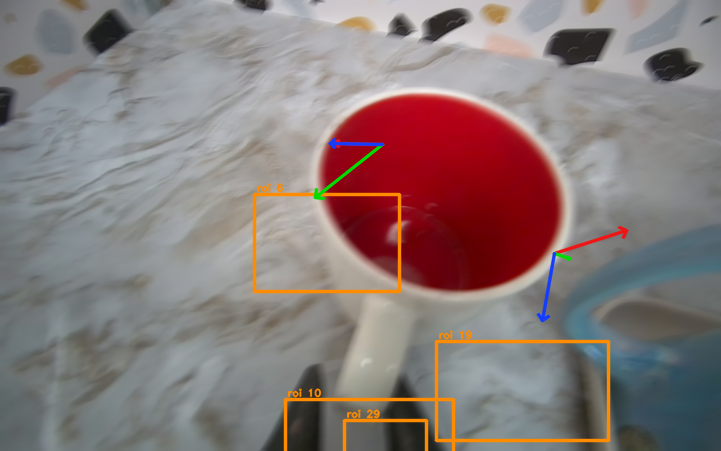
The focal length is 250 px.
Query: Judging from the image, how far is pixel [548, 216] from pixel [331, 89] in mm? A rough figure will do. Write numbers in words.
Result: Two hundred fifteen millimetres
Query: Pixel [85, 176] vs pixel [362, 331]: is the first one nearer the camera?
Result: No
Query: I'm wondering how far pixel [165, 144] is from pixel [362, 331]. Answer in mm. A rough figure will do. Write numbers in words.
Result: Two hundred eighteen millimetres
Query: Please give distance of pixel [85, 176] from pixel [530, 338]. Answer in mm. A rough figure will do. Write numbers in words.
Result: Three hundred seven millimetres
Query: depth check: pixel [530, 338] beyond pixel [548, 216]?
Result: Yes
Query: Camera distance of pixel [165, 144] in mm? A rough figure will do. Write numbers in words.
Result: One hundred ninety-eight millimetres
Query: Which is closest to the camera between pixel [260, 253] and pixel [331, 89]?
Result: Pixel [260, 253]
